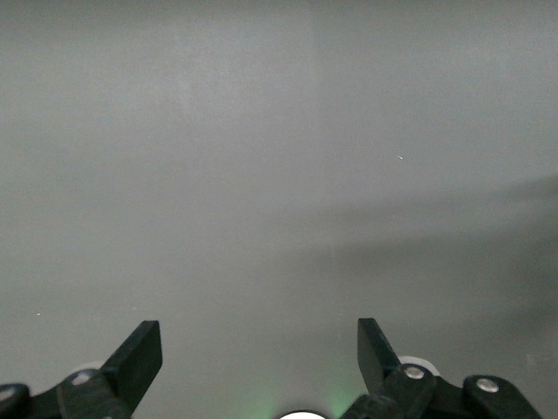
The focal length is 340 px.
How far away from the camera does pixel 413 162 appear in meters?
0.554

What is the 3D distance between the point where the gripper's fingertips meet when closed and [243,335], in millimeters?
501

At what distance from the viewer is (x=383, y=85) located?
1.729 ft

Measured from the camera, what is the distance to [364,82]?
20.73 inches

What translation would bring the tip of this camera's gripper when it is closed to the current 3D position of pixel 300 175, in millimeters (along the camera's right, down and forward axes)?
(41, -124, 399)

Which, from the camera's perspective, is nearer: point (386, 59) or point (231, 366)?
point (386, 59)

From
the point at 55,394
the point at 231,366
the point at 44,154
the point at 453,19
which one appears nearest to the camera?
the point at 55,394

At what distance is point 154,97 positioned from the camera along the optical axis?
0.538 meters

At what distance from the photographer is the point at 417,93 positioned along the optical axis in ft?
1.734

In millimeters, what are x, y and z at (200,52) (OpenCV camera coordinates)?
(-127, -249, 521)

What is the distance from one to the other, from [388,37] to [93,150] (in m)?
0.505

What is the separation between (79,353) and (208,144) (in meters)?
0.483

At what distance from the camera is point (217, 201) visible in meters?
0.576

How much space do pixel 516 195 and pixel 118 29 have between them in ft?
2.284

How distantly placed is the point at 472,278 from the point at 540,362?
0.227m

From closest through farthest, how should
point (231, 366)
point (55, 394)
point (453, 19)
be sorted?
point (55, 394) < point (453, 19) < point (231, 366)

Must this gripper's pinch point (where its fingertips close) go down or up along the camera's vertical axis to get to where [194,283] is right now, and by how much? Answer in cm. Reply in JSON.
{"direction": "down", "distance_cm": 6.4}

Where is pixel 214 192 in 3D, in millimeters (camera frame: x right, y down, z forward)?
(-114, -35, 572)

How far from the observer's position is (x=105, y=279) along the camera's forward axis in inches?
24.14

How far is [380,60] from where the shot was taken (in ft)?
1.701

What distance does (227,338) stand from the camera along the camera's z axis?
635 mm

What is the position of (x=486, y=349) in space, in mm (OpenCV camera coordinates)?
(386, 256, 630)

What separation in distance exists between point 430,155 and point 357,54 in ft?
0.655

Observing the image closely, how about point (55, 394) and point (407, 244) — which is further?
point (407, 244)

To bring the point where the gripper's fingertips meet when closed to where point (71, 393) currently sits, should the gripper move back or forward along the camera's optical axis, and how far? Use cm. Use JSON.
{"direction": "back", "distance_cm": 6.7}

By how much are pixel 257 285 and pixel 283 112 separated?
30.2cm

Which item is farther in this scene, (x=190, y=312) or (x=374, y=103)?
(x=190, y=312)
